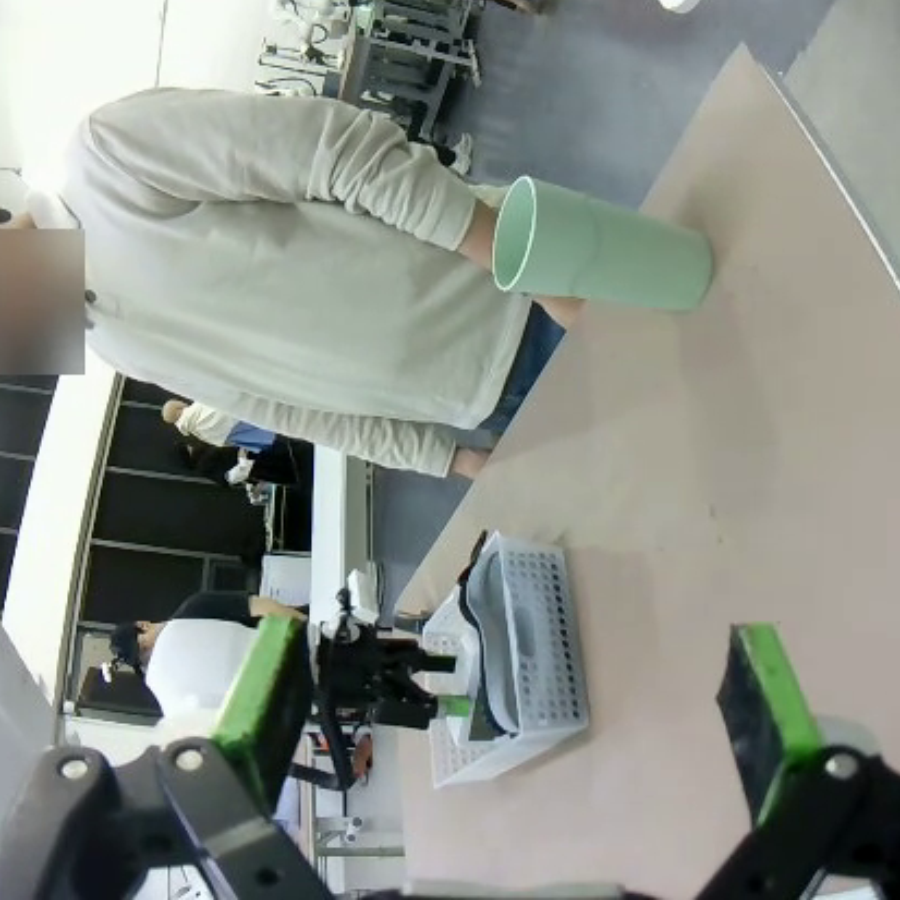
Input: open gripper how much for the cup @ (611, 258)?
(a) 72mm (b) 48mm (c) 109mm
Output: a
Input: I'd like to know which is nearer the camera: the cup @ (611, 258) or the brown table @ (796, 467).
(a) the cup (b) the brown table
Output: b
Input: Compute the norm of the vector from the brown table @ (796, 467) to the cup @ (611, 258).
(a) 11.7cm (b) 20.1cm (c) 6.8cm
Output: b
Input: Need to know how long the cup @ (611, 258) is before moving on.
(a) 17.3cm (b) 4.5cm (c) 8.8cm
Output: a
